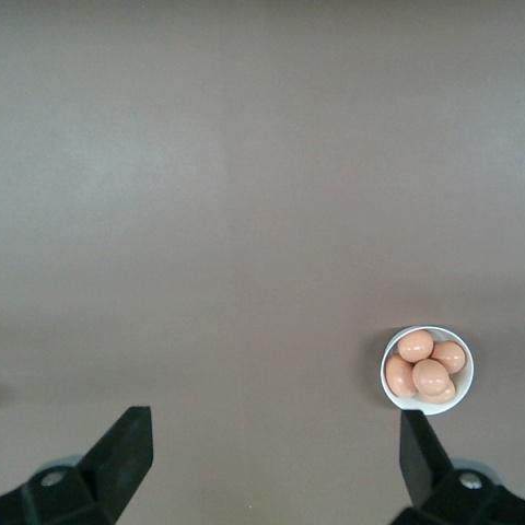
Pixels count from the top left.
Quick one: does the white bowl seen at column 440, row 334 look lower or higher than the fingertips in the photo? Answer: The white bowl seen at column 440, row 334 is higher in the photo.
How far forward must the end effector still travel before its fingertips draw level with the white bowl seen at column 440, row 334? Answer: Approximately 38.2 centimetres.
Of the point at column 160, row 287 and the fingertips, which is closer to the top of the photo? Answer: The point at column 160, row 287 is nearer the top of the photo than the fingertips.
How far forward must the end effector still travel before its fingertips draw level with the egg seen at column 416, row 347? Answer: Approximately 35.7 centimetres.
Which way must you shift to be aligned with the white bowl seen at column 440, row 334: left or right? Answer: The white bowl seen at column 440, row 334? right.
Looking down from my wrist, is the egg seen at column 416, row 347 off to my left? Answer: no
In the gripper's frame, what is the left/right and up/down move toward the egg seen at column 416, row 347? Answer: The sideways and vertical offset from the gripper's axis to the egg seen at column 416, row 347 is 15.0 centimetres right and 8.6 centimetres down.
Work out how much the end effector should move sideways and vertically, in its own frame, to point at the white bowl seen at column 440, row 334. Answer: Move the gripper 18.8 centimetres right and 7.7 centimetres down.
